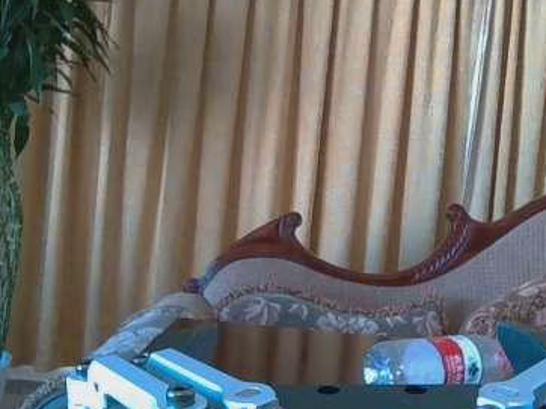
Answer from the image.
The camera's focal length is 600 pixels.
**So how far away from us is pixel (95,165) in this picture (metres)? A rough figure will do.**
It's about 2.6 m away.

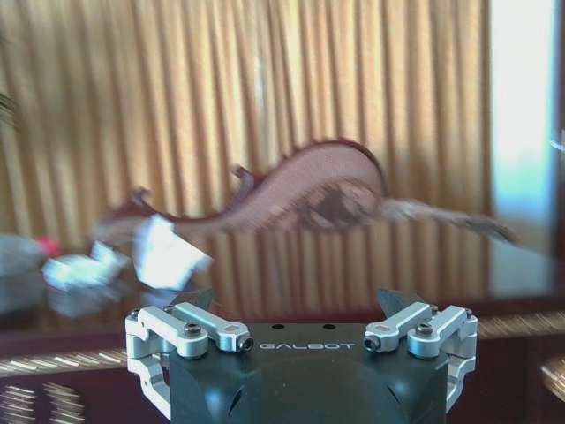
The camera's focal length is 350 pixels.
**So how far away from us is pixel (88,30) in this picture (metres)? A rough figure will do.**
It's about 2.3 m away.

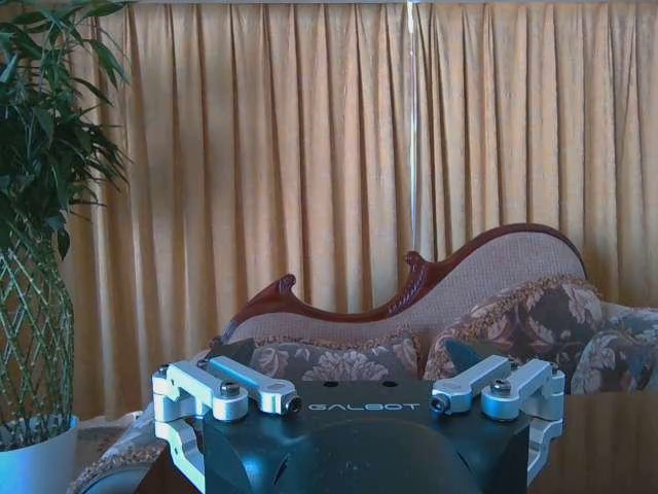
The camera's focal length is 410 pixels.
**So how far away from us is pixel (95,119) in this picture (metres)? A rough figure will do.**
It's about 2.2 m away.

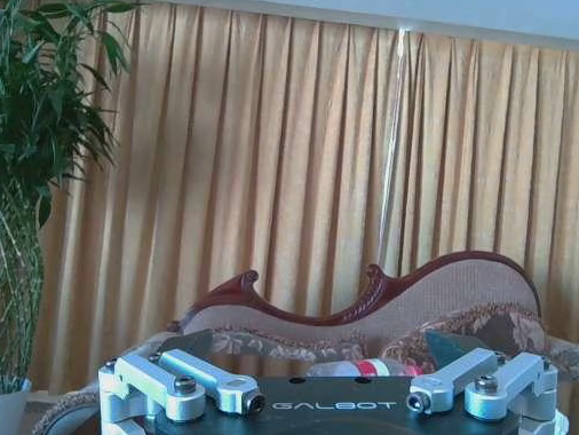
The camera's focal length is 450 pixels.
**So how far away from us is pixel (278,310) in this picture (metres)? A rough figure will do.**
It's about 2.0 m away.

